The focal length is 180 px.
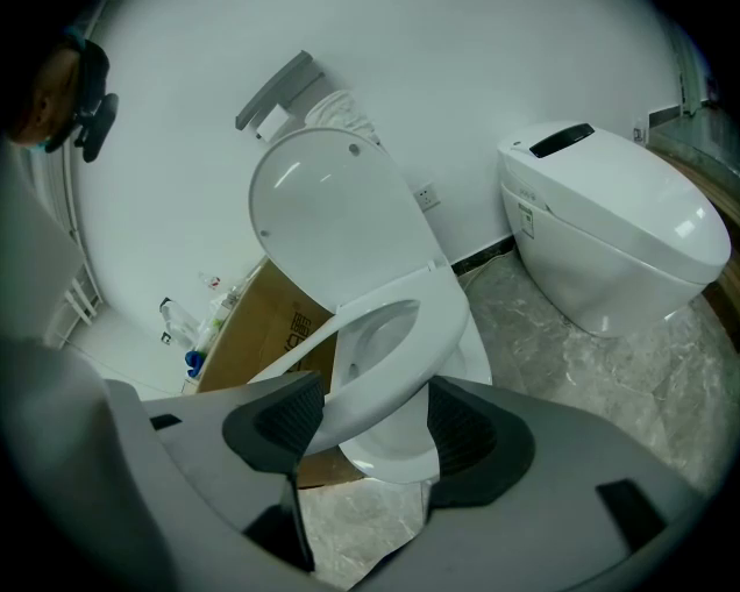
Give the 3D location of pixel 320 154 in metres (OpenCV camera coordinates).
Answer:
(-0.090, -0.253, 0.257)

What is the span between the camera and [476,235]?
681 millimetres

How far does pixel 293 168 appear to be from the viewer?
274 mm

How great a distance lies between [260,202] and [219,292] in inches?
28.26

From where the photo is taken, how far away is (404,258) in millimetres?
389

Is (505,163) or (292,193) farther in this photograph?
(505,163)

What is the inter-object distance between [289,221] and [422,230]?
287mm

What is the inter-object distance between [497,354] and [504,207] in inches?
23.25

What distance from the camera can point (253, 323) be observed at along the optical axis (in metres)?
0.478

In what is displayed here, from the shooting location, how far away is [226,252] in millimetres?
720

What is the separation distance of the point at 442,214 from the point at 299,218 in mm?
540

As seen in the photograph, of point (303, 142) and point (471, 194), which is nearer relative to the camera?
point (303, 142)

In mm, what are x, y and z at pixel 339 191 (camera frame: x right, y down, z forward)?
(-59, -198, 301)

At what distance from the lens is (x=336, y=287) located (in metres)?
0.465

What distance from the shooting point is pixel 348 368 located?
42.6cm

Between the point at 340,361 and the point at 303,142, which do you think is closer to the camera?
the point at 303,142

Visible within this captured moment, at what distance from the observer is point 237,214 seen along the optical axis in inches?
23.28
